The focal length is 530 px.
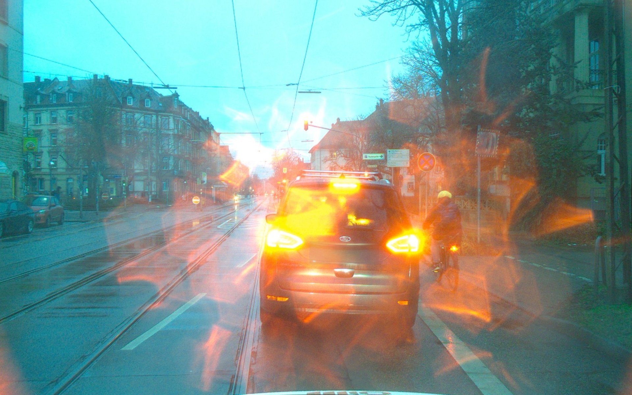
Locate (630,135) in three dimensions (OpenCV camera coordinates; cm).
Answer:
(405, -74, 695)

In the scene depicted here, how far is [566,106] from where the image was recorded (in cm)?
2080

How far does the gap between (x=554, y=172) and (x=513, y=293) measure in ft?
29.1

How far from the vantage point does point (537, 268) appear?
449 inches

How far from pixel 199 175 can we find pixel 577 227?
3556 centimetres

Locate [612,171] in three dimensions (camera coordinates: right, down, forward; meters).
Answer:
(3.81, -0.28, 6.94)

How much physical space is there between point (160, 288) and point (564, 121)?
20.1 meters

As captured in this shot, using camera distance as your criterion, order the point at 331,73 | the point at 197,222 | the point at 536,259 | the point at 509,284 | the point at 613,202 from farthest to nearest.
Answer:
the point at 197,222, the point at 536,259, the point at 509,284, the point at 613,202, the point at 331,73

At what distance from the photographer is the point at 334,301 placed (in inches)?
214

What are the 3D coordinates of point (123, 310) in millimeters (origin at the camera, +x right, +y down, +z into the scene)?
(-2589, 1446, 6948)

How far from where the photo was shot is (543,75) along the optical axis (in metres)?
21.2

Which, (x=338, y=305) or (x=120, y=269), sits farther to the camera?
(x=120, y=269)

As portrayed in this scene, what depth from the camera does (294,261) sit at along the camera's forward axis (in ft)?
17.9

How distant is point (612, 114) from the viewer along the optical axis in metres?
6.96

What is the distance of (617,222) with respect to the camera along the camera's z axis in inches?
272

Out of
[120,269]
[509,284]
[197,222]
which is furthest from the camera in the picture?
[197,222]

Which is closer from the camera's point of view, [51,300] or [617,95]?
[617,95]

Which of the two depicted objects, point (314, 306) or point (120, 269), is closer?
point (314, 306)

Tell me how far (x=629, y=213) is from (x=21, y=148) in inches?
1535

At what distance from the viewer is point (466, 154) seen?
19409 millimetres

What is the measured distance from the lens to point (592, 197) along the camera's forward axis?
65.4 ft

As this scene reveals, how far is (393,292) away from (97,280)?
6.22 m

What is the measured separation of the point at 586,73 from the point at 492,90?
5.55 m
